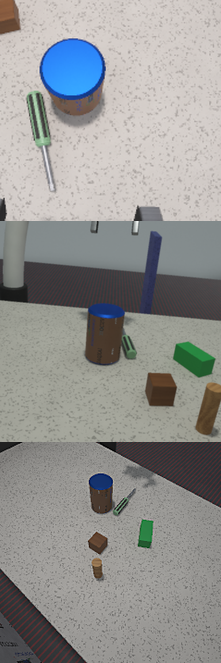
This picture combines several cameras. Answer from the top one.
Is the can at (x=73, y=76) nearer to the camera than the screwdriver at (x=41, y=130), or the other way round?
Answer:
can
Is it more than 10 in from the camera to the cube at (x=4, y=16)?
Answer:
Yep.
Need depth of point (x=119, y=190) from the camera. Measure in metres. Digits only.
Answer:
0.393
